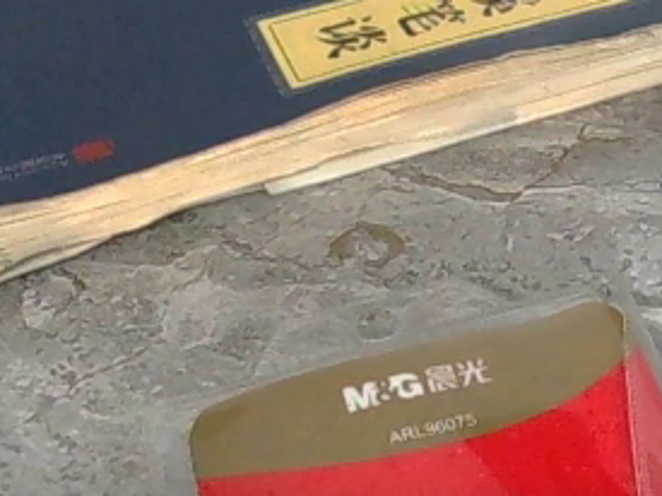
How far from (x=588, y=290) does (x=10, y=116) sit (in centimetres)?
12.1

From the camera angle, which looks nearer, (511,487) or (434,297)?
(511,487)

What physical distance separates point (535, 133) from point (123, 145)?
8.6 centimetres

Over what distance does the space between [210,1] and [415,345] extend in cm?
10.2

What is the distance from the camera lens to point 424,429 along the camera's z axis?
154mm

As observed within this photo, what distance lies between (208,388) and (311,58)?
0.076m

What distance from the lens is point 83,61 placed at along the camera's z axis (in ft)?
0.712

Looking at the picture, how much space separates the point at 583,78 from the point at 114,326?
0.363 ft

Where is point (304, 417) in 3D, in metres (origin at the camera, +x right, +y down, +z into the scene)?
(-0.004, 0.029, 0.159)

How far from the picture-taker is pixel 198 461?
0.159 m

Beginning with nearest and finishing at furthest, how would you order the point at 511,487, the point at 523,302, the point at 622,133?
the point at 511,487, the point at 523,302, the point at 622,133

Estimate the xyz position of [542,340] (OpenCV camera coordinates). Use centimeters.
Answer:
(3.7, 1.6, 16.2)

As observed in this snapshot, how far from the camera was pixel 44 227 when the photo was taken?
188 mm

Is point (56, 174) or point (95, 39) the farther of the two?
point (95, 39)

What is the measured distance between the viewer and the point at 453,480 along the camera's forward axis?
0.482 ft

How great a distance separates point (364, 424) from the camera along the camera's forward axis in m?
0.156

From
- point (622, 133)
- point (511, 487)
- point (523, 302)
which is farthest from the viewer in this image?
point (622, 133)

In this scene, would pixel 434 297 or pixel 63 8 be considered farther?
pixel 63 8

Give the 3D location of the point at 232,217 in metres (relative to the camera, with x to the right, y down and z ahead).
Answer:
(-0.019, -0.006, 0.201)

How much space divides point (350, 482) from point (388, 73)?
89 mm

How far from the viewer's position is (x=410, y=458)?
151 mm

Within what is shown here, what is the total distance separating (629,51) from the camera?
202 millimetres

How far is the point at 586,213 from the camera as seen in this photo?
19.0cm
